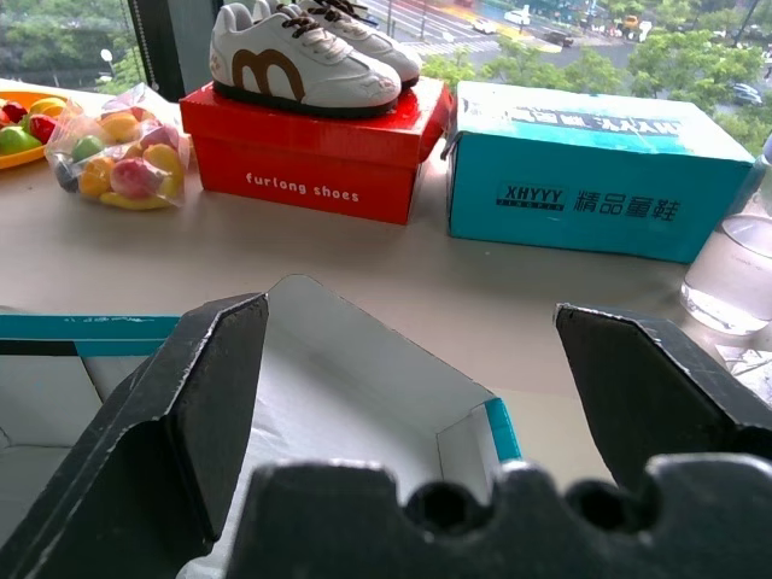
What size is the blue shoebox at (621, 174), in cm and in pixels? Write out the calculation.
True size ≈ 23.3 cm
Opposite edges: (451, 156), (740, 188)
Size in the image = √((740 − 451)² + (188 − 156)²) = 291 px
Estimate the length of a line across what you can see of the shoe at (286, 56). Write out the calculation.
True size ≈ 16.8 cm
Opposite edges: (211, 42), (398, 78)
Size in the image = √((398 − 211)² + (78 − 42)²) = 190 px
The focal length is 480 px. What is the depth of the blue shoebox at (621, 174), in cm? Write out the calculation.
Depth = focal length × true size / size in the image = 480 × 23.3 / 291 = 38.4 cm
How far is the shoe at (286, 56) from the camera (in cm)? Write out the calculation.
Depth = focal length × true size / size in the image = 480 × 16.8 / 190 = 42.4 cm
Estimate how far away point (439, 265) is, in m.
0.401
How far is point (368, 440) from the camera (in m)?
0.235
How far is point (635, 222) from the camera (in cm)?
40.8
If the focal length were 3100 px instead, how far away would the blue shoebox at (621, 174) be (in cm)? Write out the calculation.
Depth = focal length × true size / size in the image = 3100 × 23.3 / 291 = 248.2 cm
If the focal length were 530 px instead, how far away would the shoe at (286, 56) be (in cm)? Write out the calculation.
Depth = focal length × true size / size in the image = 530 × 16.8 / 190 = 46.9 cm
